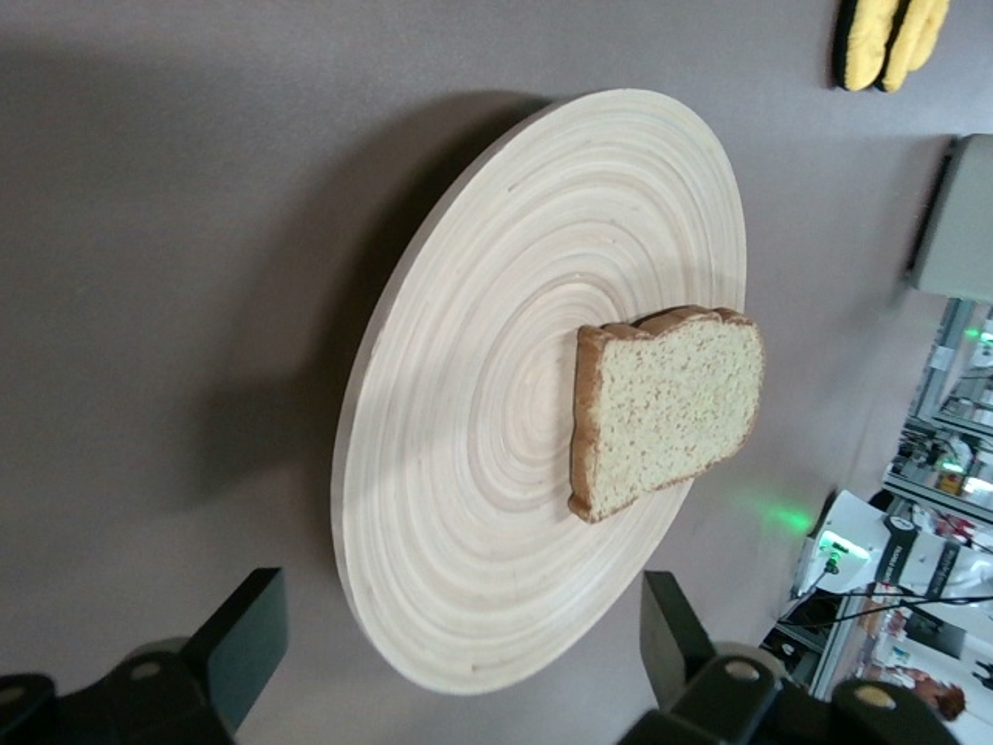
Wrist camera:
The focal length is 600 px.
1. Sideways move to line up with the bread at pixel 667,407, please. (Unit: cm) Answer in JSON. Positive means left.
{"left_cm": -10.9}
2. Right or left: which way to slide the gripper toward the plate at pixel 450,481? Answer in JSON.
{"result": "left"}
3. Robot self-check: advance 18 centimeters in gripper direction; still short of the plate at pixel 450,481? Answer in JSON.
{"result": false}
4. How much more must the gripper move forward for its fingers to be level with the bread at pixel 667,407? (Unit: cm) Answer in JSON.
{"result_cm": 19.8}
